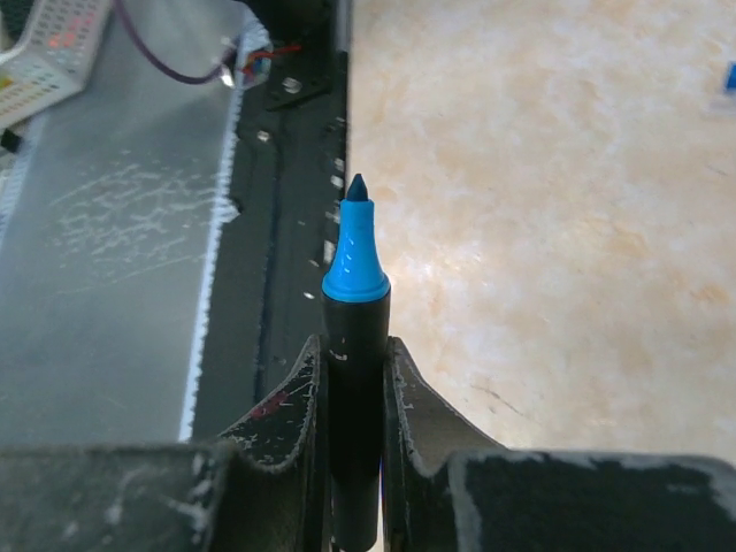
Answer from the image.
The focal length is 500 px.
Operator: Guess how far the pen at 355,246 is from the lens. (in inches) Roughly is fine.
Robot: I'd estimate 4 in.
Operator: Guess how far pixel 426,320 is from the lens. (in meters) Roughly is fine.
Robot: It's 0.31 m away.
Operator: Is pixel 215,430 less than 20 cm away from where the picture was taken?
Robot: no
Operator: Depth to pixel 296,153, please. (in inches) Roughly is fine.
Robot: It's 17 in away.
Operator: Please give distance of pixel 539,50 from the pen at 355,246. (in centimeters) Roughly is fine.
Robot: It comes to 31 cm.
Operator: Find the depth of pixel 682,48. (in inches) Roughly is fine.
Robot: About 12 in.
